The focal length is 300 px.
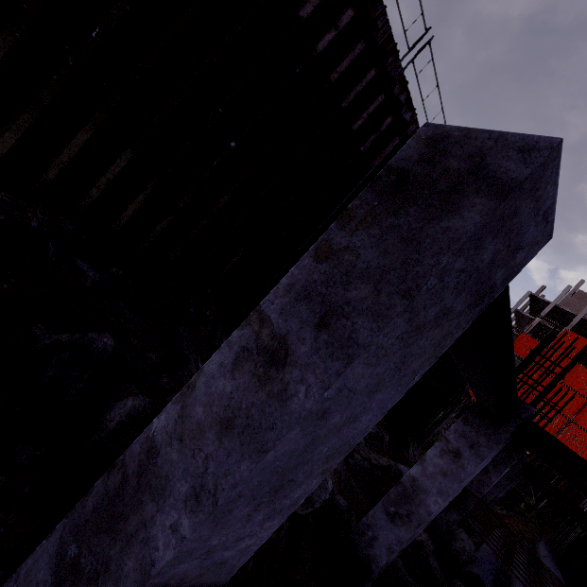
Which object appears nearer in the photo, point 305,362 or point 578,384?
point 305,362

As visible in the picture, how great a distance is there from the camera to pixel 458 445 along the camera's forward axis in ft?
16.1

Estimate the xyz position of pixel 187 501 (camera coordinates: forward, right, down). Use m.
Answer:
(1.23, -0.43, 0.85)

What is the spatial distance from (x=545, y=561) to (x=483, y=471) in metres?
9.26

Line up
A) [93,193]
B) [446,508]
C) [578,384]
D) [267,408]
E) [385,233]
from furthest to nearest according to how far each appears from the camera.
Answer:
[578,384] > [446,508] > [93,193] > [385,233] > [267,408]

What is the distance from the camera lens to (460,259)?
1146mm

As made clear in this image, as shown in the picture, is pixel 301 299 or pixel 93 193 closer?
pixel 301 299

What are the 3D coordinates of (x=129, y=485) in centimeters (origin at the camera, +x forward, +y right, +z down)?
(145, -79, 92)

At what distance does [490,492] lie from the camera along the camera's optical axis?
11.9 m

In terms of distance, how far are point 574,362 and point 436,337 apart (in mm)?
5282

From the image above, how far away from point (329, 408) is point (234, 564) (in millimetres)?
1058

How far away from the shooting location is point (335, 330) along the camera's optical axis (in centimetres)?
123

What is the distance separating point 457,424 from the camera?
5053 mm

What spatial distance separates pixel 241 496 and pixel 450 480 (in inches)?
194

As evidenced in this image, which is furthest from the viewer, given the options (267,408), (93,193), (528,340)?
(528,340)

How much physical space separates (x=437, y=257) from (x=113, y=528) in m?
1.83

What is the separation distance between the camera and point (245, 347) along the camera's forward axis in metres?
1.46

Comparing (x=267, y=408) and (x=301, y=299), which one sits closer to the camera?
(x=267, y=408)

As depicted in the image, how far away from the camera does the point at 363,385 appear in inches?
49.5

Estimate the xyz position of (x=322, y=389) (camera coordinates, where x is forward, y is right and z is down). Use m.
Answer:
(1.14, 0.11, 0.36)

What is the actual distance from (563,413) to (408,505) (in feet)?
187

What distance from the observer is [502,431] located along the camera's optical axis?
15.4 ft

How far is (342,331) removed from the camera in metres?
1.21
